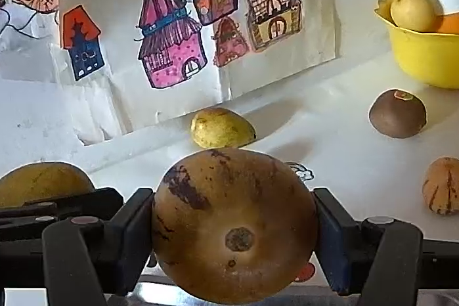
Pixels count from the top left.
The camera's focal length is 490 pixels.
The real width of the round brown-blotched fruit at [232, 220] is roughly 4.1 cm.
As the crow flies, the yellow bowl at [440, 60] to the round brown-blotched fruit at [232, 220] is 52.7 cm.
In this photo, of the yellow bowl and the round brown-blotched fruit at [232, 220], the one closer to the camera is the round brown-blotched fruit.
